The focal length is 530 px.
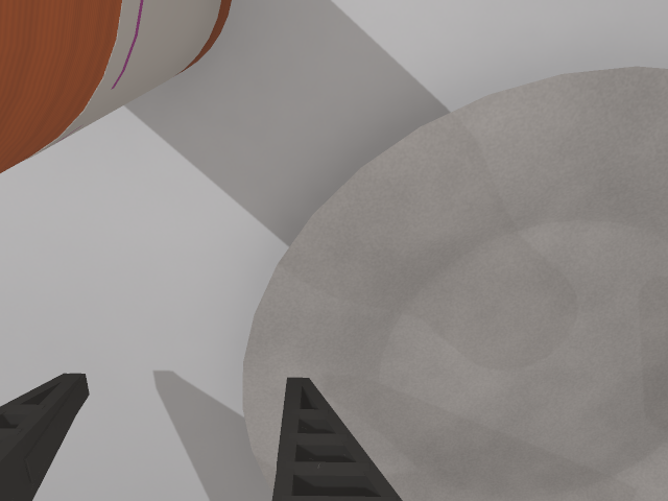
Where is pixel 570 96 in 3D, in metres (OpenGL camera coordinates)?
(0.052, 0.034, -0.117)

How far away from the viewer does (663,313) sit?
0.504 feet

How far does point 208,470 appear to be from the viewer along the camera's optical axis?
0.18 metres

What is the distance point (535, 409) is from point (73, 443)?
149 millimetres

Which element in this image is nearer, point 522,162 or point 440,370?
point 522,162

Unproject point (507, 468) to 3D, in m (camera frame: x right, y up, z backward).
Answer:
(0.058, -0.073, -0.179)

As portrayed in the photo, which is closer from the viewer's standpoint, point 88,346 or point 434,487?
point 88,346

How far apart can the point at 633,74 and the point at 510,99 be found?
0.03 m

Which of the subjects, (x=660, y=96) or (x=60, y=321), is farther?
(x=60, y=321)

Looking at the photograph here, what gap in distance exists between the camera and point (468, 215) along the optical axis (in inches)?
5.23

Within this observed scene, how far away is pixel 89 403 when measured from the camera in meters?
0.17

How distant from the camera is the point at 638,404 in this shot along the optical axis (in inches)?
6.62

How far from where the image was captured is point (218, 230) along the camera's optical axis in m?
0.14

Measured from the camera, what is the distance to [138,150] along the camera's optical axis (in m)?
0.13

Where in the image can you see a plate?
(490,301)

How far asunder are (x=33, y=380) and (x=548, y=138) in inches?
6.31

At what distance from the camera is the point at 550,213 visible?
0.14 meters

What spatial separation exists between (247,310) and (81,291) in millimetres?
47
